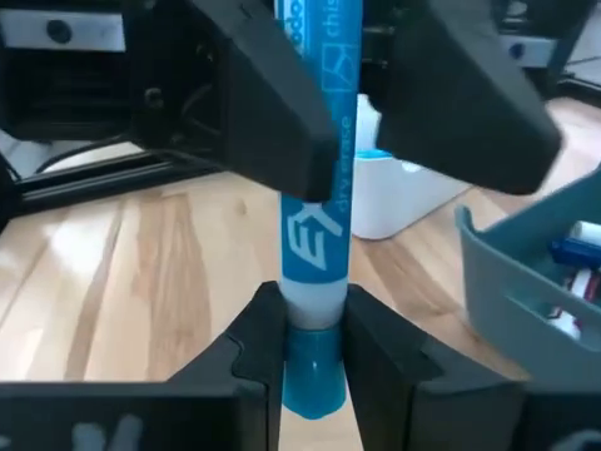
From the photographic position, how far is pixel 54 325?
304 millimetres

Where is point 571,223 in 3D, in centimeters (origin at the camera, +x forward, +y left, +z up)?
(30.4, -19.4, 0.1)

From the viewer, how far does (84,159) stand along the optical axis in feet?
1.80

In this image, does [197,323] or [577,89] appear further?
[577,89]

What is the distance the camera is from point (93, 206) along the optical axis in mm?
459

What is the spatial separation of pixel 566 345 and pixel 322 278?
16.4cm

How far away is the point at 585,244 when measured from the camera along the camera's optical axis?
0.868 ft

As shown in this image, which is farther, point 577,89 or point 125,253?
point 577,89

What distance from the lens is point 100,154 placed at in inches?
21.95

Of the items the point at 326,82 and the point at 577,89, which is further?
the point at 577,89

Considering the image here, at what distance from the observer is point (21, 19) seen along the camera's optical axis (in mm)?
90

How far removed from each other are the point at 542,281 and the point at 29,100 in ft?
0.68

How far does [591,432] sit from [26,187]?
0.57m

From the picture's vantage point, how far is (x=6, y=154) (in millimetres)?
452

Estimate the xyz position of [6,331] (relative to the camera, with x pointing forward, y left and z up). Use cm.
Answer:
(30.4, 23.3, -8.4)

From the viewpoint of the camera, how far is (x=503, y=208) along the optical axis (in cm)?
36.7

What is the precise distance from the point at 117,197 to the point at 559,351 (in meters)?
0.45

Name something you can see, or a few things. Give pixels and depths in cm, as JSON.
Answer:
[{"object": "cyan-capped marker", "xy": [316, 226], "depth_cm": 8.5}]
